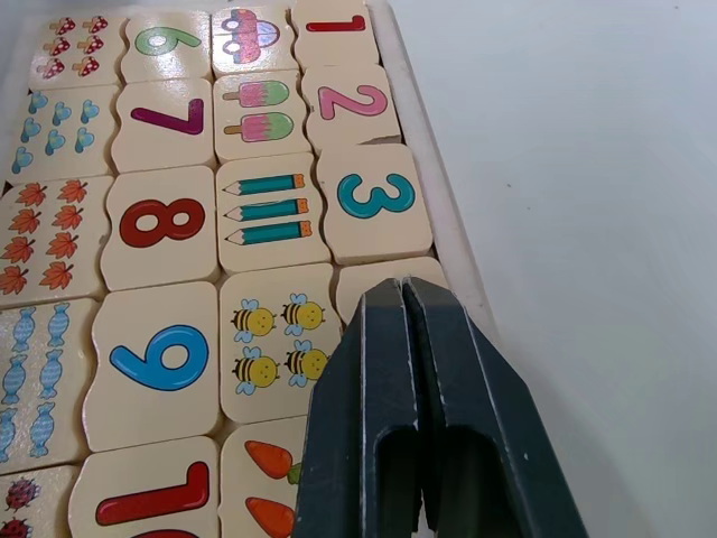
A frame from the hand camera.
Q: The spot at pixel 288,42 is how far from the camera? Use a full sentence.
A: In camera coordinates, the spot at pixel 288,42 has a depth of 0.151 meters.
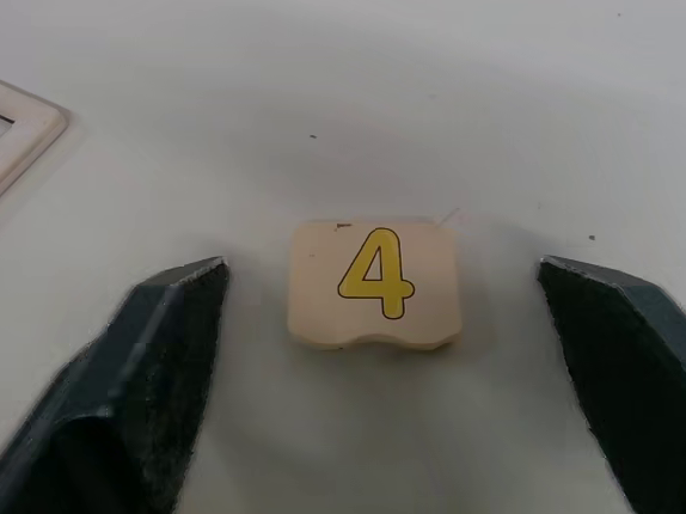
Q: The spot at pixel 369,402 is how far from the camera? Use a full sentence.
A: In camera coordinates, the spot at pixel 369,402 has a depth of 0.098 meters.
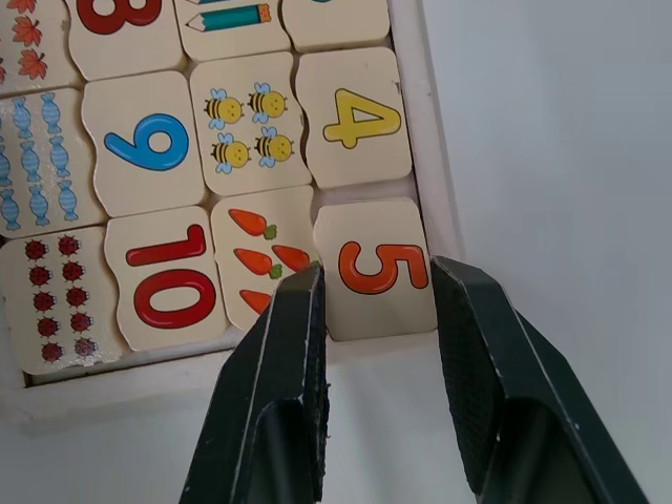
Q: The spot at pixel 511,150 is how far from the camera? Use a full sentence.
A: In camera coordinates, the spot at pixel 511,150 has a depth of 0.119 meters.
